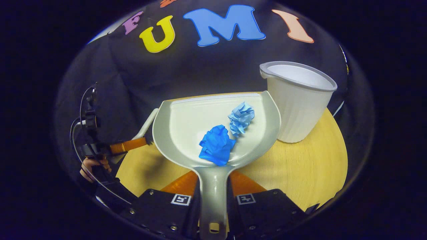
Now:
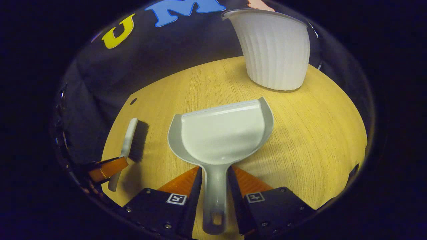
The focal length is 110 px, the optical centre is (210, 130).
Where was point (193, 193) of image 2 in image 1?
on the gripper
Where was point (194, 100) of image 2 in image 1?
hidden
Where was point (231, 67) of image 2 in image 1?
hidden
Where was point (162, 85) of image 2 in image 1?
hidden
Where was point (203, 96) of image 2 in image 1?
hidden
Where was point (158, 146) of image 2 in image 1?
hidden
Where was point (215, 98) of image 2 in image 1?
hidden
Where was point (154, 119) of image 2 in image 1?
hidden
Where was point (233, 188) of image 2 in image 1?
on the gripper
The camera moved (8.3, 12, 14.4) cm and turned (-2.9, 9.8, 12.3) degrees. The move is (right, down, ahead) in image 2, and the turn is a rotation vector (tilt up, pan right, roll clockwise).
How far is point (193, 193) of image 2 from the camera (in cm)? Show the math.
In image 1: it moves with the camera, so can't triangulate
Estimated depth: about 8.3 cm
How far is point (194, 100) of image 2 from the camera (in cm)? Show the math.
In image 1: hidden, so can't triangulate
Estimated depth: about 27.0 cm
